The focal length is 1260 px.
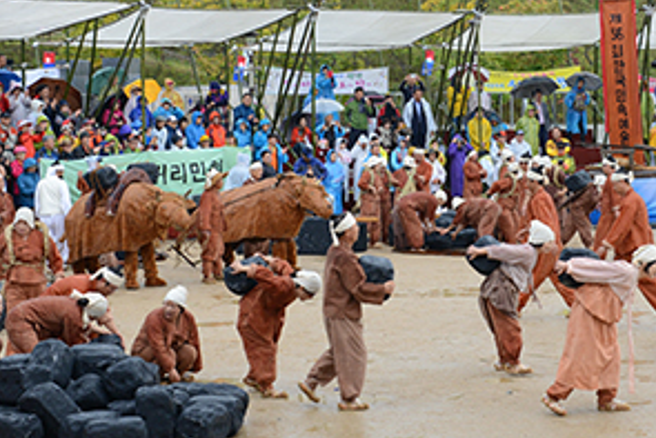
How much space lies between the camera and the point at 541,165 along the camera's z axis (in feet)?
51.9

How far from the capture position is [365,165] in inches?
751

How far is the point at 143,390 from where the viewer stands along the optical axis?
8440 mm

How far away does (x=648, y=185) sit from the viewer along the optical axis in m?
21.3

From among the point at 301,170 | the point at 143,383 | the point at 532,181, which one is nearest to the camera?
the point at 143,383

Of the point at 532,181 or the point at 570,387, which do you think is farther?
the point at 532,181

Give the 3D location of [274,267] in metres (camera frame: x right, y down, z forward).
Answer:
(-0.41, 0.38, 9.86)

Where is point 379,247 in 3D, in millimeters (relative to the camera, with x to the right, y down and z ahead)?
(793, 443, 19479)

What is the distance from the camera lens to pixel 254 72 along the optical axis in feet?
90.0

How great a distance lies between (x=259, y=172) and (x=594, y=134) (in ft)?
37.1

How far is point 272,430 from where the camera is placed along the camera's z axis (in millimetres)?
8962

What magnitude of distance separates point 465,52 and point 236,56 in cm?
806

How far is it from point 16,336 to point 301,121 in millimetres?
14157

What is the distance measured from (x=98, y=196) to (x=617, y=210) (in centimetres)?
636

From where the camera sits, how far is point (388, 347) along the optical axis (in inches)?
466

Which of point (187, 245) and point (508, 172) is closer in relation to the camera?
point (508, 172)

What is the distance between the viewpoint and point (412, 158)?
19.5 metres

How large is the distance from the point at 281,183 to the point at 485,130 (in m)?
8.68

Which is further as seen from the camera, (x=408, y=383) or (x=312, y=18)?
(x=312, y=18)

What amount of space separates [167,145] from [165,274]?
10.5 ft

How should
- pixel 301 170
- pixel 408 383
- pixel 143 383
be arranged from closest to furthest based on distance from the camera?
pixel 143 383
pixel 408 383
pixel 301 170

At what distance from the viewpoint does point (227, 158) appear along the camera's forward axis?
19.4m

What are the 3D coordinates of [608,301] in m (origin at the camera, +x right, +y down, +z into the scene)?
(2.05, 0.60, 9.14)
